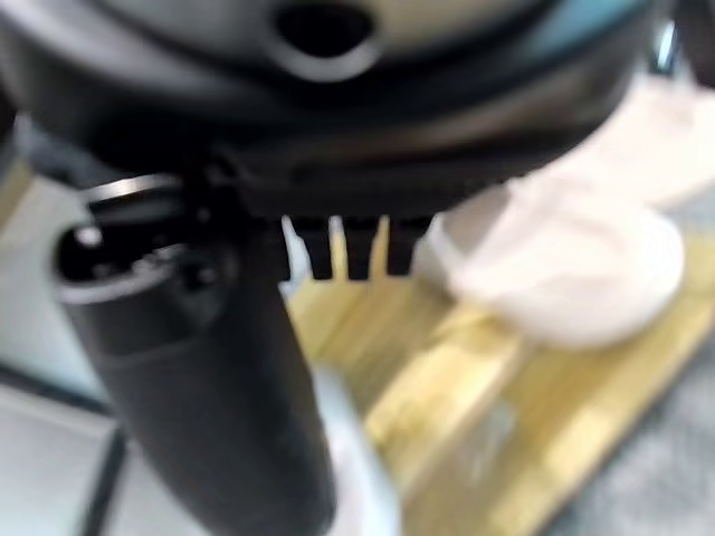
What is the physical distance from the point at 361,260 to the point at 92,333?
77 millimetres

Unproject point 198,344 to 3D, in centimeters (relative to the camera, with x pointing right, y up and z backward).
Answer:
(-3.4, -1.5, -7.3)

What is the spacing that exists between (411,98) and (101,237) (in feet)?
0.214

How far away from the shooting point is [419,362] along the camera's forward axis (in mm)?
300

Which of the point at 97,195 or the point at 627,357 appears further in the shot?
the point at 627,357

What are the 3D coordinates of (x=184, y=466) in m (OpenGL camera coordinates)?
(-0.045, -0.050, -0.088)

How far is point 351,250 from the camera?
0.370 feet

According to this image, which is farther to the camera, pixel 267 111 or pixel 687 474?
pixel 687 474

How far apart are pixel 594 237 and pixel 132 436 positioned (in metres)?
0.247

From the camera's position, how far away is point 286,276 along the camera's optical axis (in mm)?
109

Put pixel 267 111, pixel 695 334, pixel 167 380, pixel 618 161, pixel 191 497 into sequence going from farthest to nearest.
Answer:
1. pixel 695 334
2. pixel 618 161
3. pixel 191 497
4. pixel 167 380
5. pixel 267 111

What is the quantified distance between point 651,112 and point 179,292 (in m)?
0.290

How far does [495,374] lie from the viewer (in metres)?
0.239

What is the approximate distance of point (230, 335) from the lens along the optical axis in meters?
0.078

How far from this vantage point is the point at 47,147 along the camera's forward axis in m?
0.059

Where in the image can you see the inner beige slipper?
(570, 268)

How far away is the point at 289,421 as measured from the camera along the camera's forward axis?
99 mm

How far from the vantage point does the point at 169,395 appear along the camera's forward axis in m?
0.076
